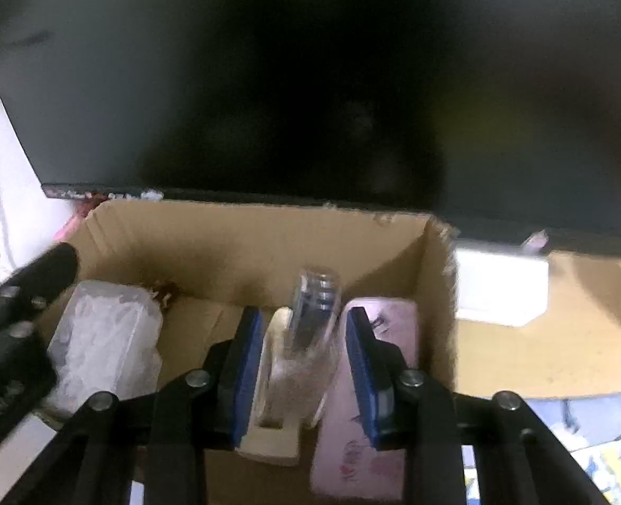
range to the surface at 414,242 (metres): 0.184
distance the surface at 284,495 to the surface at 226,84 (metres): 0.230
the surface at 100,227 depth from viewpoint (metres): 0.205
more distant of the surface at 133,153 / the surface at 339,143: surface at 133,153
